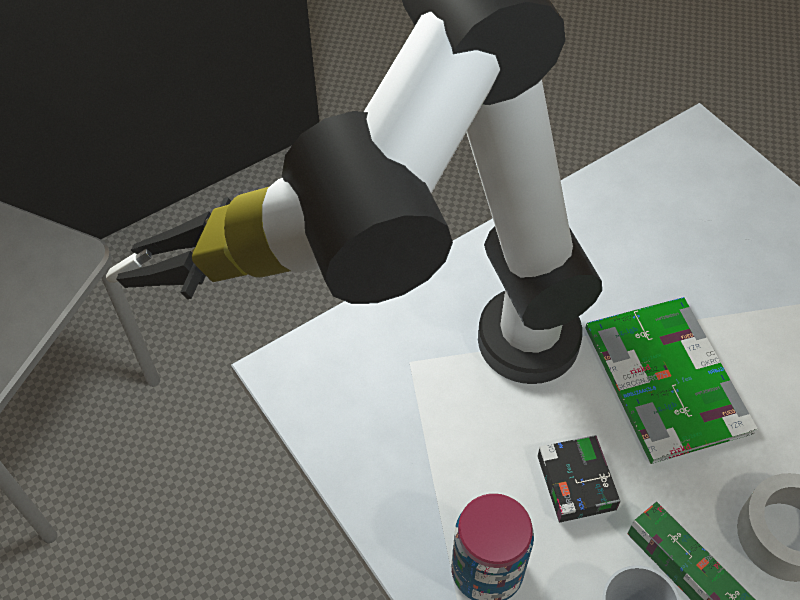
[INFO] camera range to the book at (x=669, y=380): 1.25 metres
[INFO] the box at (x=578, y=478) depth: 1.16 metres
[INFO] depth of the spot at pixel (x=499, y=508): 1.03 metres
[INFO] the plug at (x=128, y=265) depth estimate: 0.89 metres
